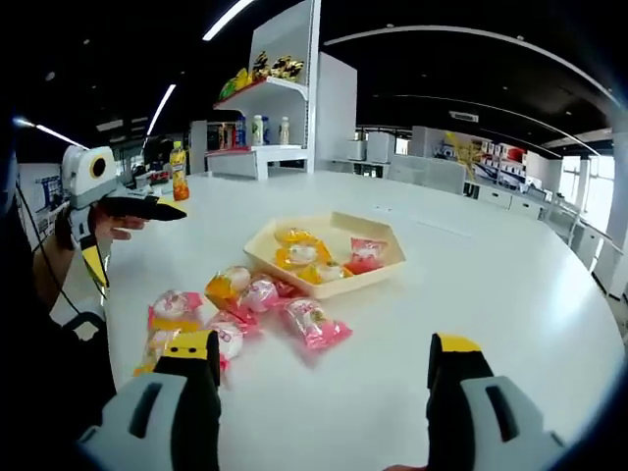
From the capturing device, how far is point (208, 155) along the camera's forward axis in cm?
119.7

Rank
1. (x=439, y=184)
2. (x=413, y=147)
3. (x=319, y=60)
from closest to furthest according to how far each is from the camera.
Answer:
(x=439, y=184) → (x=319, y=60) → (x=413, y=147)

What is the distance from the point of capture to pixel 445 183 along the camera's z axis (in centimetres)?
93.4

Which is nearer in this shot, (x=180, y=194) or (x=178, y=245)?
(x=178, y=245)

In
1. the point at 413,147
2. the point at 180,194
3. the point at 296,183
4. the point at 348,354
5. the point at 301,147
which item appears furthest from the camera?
the point at 413,147

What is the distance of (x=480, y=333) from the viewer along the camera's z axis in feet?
0.492

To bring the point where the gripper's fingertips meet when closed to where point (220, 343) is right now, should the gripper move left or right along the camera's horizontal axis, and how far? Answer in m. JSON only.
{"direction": "left", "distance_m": 0.089}

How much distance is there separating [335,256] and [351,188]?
0.544 meters

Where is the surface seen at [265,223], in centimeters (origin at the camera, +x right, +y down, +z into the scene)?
(-12.0, -2.7, 41.8)

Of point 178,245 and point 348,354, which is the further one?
point 178,245

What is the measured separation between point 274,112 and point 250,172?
49.2cm

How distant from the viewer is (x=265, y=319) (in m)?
0.182

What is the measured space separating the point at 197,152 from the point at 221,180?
6.146 meters

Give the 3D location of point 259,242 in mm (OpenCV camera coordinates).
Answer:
(-87, 9, 272)

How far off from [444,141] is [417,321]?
7262mm

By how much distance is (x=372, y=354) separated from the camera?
0.485 ft

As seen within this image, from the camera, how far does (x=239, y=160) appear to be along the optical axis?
0.987m

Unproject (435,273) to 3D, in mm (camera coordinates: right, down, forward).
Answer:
(158, 52, 257)

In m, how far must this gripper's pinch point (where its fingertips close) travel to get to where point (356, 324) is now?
0.064

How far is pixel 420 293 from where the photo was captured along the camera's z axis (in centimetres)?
21.9

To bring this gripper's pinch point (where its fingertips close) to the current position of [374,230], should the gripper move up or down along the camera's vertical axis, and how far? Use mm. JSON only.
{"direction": "up", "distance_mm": 66}

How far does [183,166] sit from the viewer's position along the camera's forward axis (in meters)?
0.585

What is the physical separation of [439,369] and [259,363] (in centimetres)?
13.1

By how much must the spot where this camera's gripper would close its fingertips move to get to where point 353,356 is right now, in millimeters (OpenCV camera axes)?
(14, 43, 19)

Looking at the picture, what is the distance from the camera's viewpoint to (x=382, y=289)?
0.751 feet

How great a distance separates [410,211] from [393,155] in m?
0.710

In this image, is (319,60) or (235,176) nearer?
(235,176)
